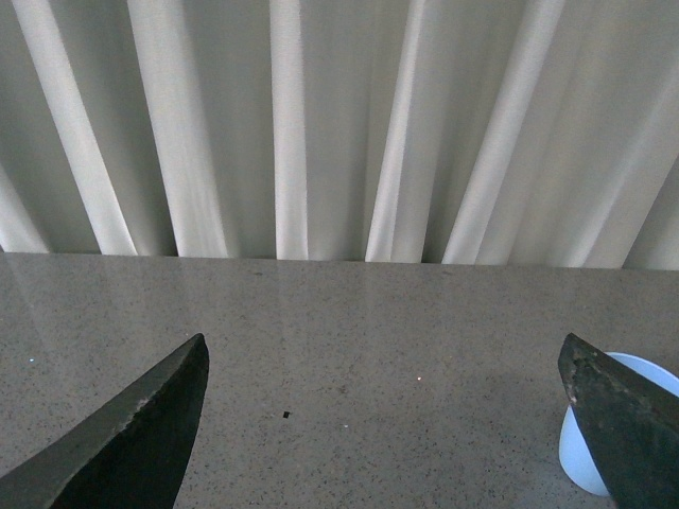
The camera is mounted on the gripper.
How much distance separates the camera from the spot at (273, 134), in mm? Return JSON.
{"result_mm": 569}

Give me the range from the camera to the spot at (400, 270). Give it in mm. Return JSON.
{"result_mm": 635}

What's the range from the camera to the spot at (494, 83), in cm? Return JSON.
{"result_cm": 52.1}

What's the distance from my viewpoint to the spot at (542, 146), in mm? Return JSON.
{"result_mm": 546}

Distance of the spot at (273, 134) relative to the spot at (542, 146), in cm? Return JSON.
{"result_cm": 35.4}

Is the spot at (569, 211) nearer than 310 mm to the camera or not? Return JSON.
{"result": false}

